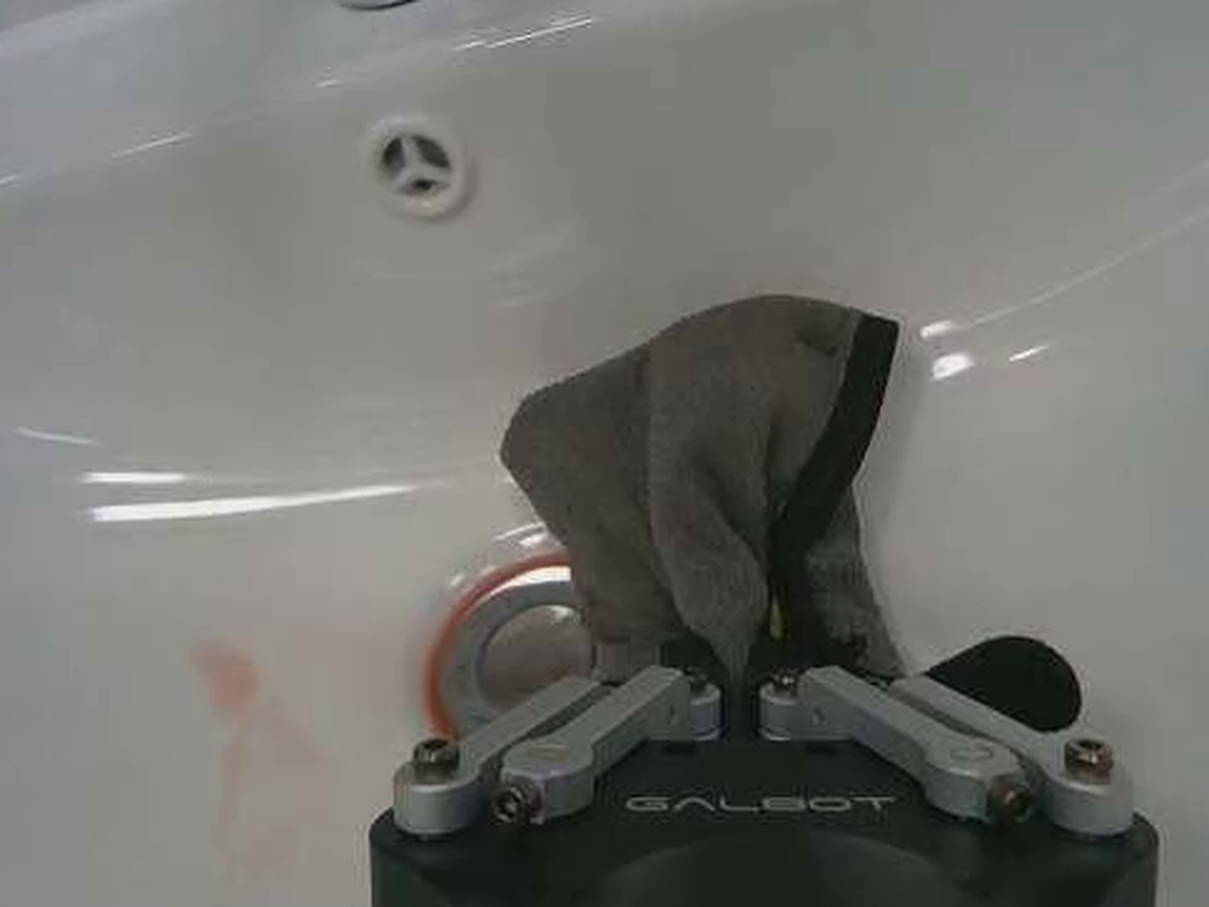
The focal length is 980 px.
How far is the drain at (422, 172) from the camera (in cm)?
23.2
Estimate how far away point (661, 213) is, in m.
0.246
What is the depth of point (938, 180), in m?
0.237
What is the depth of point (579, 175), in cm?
24.4
